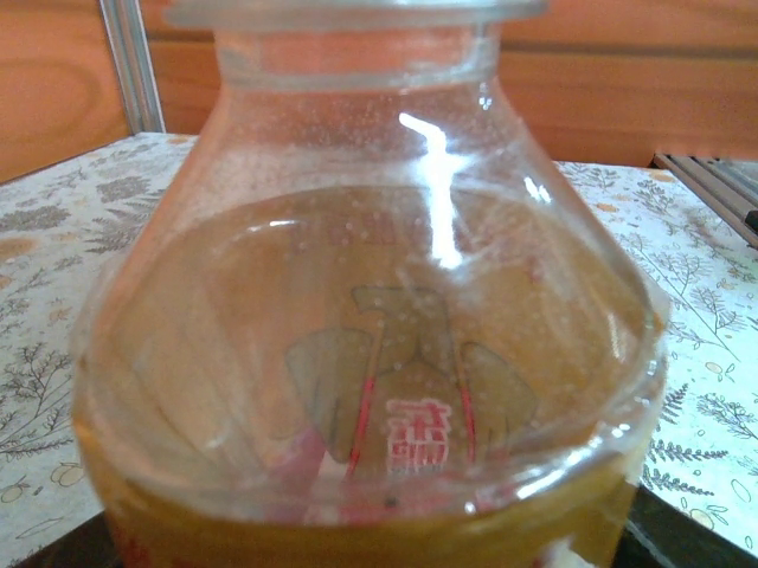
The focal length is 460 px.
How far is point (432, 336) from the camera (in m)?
0.223
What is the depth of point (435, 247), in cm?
27.8
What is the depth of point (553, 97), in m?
0.584
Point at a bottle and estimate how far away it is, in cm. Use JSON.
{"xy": [370, 348], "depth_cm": 21.6}
